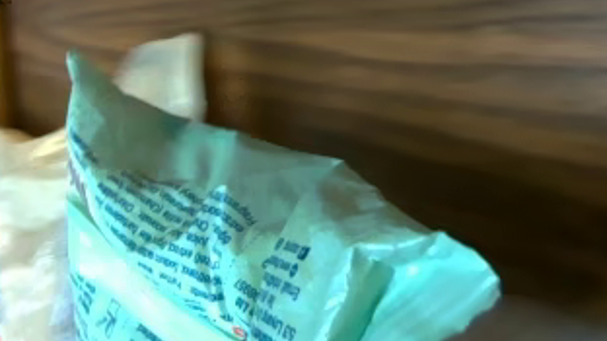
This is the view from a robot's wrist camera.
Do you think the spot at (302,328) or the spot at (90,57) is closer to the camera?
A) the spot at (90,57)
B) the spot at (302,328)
B
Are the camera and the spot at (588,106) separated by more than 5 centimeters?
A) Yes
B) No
A
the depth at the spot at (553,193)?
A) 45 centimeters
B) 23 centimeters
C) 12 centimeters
C
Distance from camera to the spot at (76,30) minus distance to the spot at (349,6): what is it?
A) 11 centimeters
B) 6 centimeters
A
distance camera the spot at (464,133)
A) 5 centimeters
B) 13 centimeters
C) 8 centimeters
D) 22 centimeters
B
